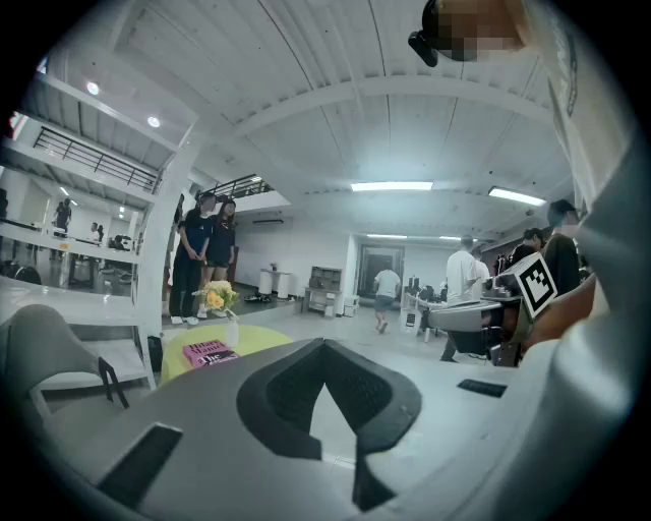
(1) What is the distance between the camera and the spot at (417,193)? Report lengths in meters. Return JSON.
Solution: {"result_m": 2.72}
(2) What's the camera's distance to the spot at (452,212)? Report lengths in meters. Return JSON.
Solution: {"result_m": 3.07}
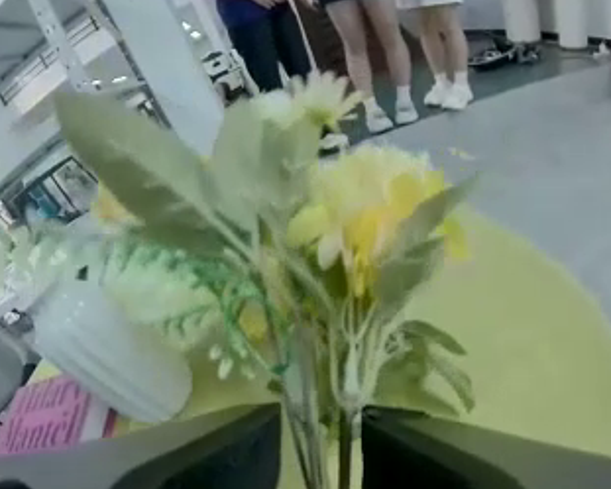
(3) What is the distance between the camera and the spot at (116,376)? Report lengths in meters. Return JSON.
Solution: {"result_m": 0.16}
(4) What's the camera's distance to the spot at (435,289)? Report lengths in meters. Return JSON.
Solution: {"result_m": 0.21}
